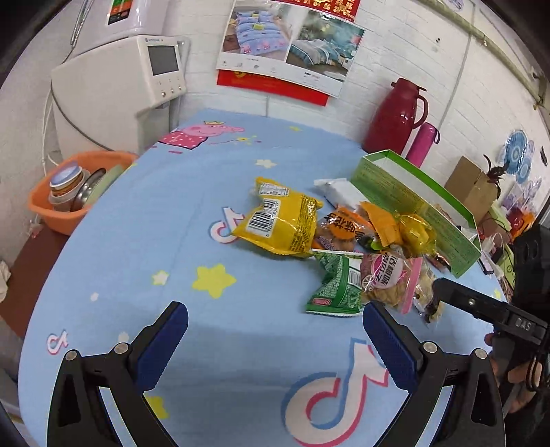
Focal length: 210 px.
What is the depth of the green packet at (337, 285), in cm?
19.6
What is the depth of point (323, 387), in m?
0.140
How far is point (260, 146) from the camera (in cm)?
42.2
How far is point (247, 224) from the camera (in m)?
0.208
